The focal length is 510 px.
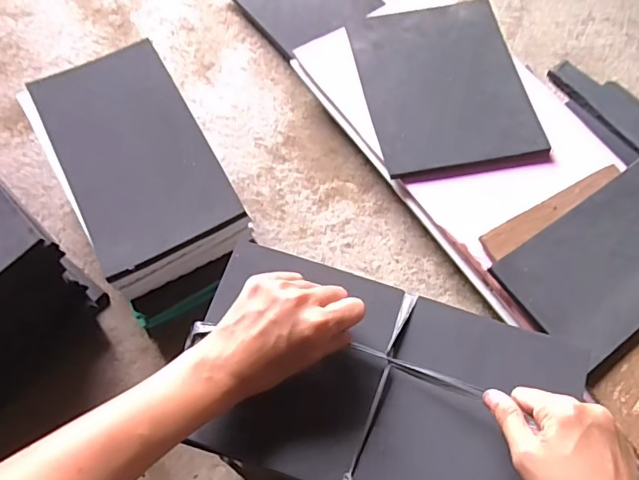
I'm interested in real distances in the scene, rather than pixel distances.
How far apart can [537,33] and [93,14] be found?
2.506 feet

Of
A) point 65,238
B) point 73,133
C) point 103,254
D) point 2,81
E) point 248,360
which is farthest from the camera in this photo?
point 2,81

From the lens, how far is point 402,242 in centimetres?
69.7

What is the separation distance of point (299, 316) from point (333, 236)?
379 mm

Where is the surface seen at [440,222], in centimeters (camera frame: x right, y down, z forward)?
(15.3, -2.1, 64.0)

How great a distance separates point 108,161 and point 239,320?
1.108 ft

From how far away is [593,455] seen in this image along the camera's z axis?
276 mm

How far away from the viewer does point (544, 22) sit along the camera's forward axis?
87.4cm

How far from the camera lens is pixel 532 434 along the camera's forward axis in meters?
0.300

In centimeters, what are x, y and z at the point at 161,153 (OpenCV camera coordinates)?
(-18.0, -9.8, 60.5)

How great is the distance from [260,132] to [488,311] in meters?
0.431

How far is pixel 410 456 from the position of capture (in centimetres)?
35.3

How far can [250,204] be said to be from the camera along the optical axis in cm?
73.6

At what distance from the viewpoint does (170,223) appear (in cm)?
55.5

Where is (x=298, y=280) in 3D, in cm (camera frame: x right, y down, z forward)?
(-1.5, 3.1, 37.6)

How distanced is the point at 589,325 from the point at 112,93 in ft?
2.012

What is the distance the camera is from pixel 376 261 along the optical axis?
0.688m

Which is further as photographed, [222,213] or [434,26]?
[434,26]

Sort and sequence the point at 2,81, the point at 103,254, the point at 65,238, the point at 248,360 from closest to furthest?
the point at 248,360, the point at 103,254, the point at 65,238, the point at 2,81

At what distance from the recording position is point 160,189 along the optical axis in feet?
1.912

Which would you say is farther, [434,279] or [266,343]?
[434,279]

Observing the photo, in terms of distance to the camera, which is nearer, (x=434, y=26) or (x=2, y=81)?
(x=434, y=26)

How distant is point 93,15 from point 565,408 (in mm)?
973
